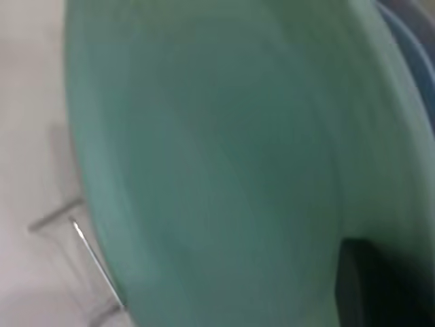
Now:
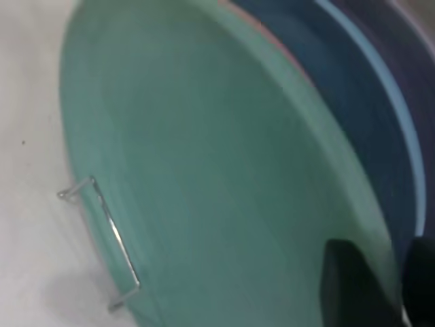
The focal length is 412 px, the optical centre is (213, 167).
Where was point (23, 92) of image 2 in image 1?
out of view
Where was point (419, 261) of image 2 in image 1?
on the gripper
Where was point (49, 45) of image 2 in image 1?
[16, 67]
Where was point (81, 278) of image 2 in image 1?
[37, 290]
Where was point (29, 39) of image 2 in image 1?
out of view
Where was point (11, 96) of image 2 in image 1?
out of view
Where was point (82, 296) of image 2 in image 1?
[38, 306]
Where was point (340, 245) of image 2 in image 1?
on the gripper
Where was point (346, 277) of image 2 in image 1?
on the gripper
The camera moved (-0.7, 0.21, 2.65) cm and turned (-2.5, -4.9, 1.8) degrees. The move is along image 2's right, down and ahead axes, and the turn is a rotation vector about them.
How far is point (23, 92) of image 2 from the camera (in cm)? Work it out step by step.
Match in image 1: out of view, so can't triangulate
Estimated depth ≈ 29.8 cm
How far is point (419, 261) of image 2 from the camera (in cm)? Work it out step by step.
Match in image 1: it moves with the camera, so can't triangulate
Estimated depth ≈ 11.8 cm
